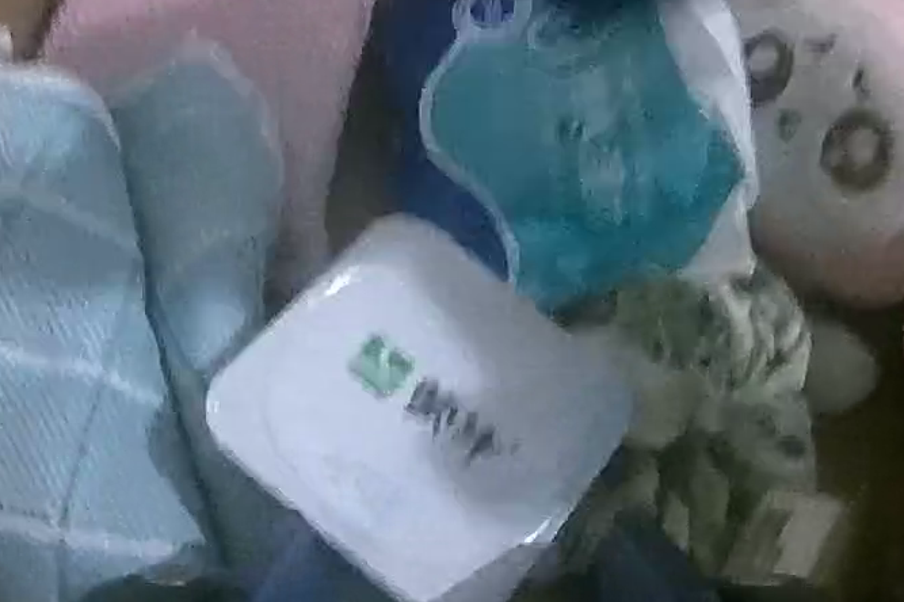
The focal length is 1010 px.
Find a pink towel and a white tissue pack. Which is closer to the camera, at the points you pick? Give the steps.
Pink towel: pixel (206, 10), depth ~ 24.5 cm
White tissue pack: pixel (416, 416), depth ~ 17.9 cm
Compare the depths: 17.9 < 24.5
Closer to the camera: white tissue pack
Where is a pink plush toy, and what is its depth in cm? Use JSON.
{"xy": [870, 132], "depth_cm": 23.3}
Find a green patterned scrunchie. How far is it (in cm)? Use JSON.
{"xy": [735, 376], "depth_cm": 22.6}
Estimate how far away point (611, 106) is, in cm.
22.6
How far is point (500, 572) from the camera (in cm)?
17.2
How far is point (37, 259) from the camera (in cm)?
17.4
